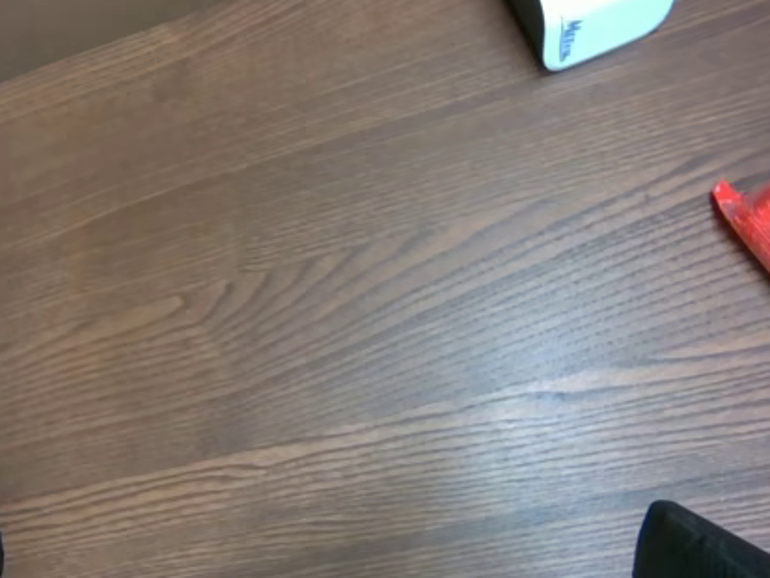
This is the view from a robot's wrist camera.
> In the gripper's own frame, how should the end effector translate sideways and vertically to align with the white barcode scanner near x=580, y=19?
It's 6.9in to the right and 3.0in up.
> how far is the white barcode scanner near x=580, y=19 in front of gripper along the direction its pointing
14.4in in the pointing direction.
